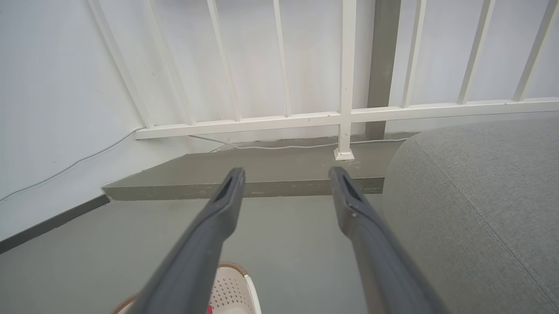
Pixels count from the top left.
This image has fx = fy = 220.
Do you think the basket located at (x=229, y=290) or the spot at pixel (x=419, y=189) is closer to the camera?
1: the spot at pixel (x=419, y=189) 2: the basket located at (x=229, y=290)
1: the spot at pixel (x=419, y=189)

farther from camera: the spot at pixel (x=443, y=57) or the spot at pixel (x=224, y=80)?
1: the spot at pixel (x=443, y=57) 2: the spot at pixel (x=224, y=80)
2: the spot at pixel (x=224, y=80)

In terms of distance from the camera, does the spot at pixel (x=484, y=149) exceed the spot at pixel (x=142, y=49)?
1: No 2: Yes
1: No

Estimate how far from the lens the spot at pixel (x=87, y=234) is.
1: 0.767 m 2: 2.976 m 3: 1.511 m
1: 0.767 m

